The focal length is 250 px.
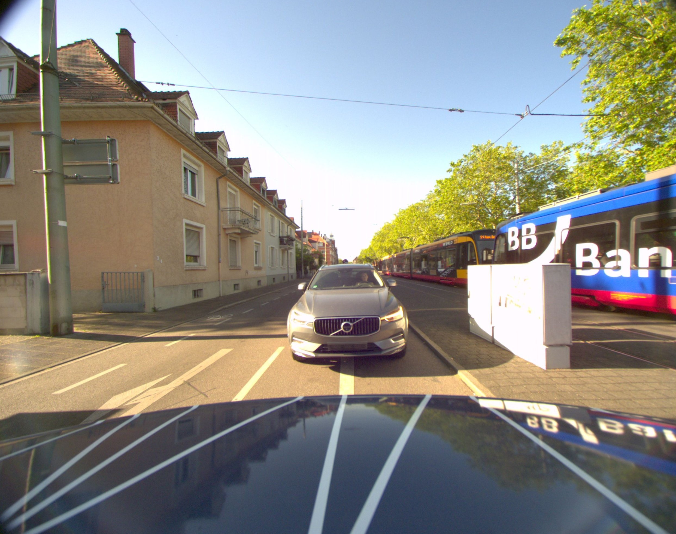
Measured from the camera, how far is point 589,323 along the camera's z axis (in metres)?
6.03

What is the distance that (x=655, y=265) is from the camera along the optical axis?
5.38 meters

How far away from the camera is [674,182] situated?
16.5 feet

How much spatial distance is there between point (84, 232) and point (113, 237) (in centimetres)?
109

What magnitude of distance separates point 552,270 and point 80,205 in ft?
54.8

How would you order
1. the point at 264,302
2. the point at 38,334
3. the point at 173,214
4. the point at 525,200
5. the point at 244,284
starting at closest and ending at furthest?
the point at 38,334, the point at 173,214, the point at 264,302, the point at 244,284, the point at 525,200

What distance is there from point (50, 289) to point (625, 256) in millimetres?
13964

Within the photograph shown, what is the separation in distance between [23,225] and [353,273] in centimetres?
1278

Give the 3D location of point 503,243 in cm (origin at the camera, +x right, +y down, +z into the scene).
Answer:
(707, -97, 1042)

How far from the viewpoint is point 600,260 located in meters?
6.45

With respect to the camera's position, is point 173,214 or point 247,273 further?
point 247,273

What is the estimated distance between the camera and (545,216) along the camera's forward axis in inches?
320

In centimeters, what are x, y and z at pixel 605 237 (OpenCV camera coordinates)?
(947, -102, 850)

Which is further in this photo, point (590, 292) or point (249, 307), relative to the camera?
point (249, 307)

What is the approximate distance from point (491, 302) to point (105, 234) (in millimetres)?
12589

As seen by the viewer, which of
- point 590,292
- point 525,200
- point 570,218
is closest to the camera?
point 590,292

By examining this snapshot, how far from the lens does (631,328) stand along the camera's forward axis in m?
5.44

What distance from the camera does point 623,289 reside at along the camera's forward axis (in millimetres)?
5906

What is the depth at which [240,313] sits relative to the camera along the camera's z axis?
10112 millimetres

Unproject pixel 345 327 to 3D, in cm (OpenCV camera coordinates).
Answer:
(11, 86, 349)

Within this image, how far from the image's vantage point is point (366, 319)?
352cm

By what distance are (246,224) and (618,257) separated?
16477 millimetres

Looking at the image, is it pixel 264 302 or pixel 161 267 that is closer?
pixel 161 267
